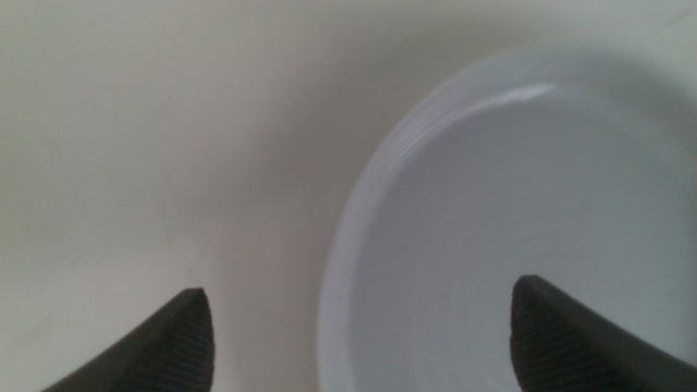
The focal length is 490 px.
To grab the grey bowl @ <523, 207>, do I steer left or right?
Answer: right
Suppose you drive the end effector forward by 20 centimeters. Would you still come up short of the grey bowl @ <523, 207>? Return a boolean.
Answer: False
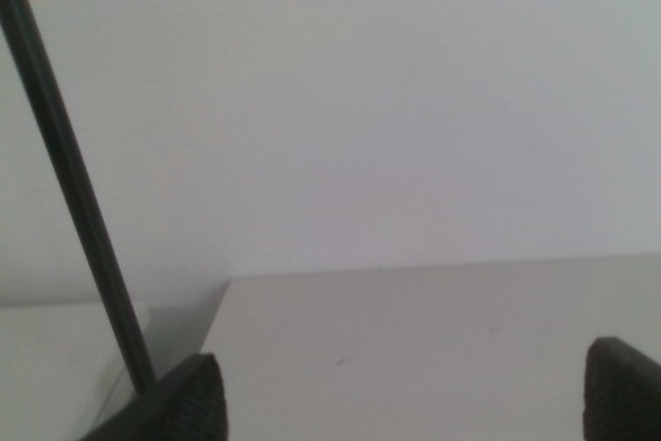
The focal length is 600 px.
To grab the thin dark rod @ <80, 198>, do I steer left or right?
Answer: left
Suppose you drive the end effector forward by 40 centimeters. Would you still come up short of the thin dark rod @ <80, 198>? Return a boolean.
Answer: False
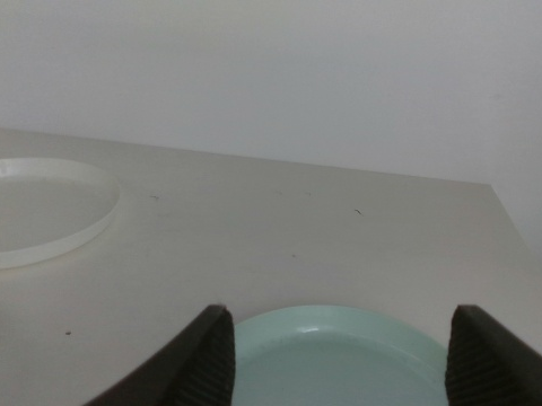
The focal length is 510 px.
To grab the white bowl @ <25, 214>, do I steer left or right?
Answer: left
Suppose you drive the end effector forward by 30 centimeters. Would you still come up short of the mint green bowl @ <330, 361>? Return a boolean.
Answer: False
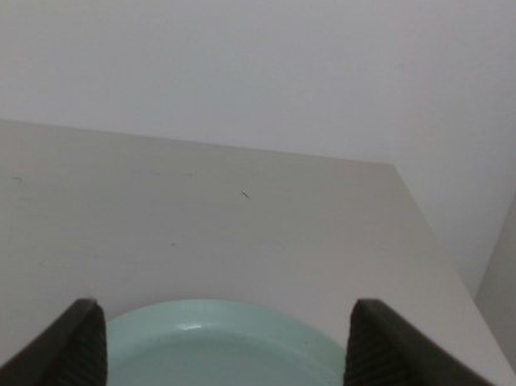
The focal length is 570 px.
Suppose you drive the end effector forward by 40 centimeters. Would you still come up short of the mint bowl @ <214, 356>? Return a boolean.
Answer: False
